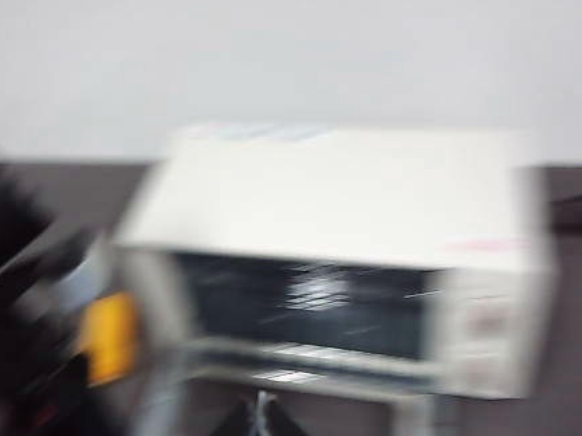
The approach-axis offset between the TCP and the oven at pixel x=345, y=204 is seventeen inches.
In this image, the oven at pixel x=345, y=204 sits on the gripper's right.
